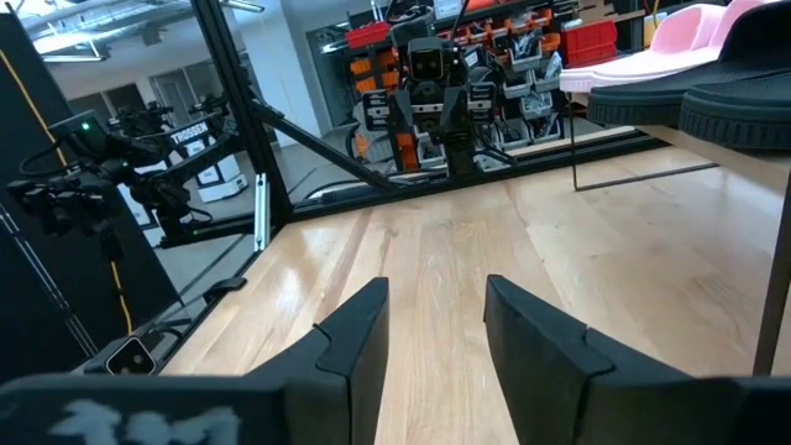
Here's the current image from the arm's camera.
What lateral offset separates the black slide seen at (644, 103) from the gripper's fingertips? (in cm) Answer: right by 16.3
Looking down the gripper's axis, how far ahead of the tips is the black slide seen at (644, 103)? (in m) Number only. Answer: 0.196
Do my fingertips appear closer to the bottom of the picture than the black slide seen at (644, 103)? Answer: yes
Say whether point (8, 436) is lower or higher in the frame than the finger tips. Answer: lower
